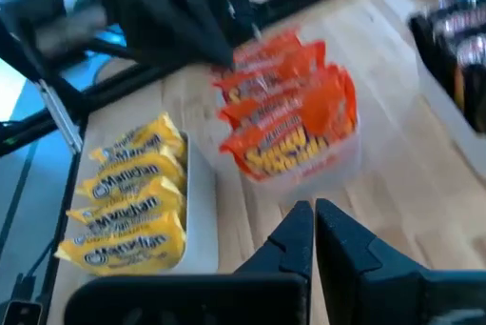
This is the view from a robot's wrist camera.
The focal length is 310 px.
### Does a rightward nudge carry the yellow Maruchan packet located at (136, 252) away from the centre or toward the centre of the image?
Toward the centre

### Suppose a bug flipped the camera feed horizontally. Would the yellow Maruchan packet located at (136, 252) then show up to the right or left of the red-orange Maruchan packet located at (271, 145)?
Right

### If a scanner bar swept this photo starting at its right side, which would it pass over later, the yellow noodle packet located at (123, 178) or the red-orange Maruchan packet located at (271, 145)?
The yellow noodle packet

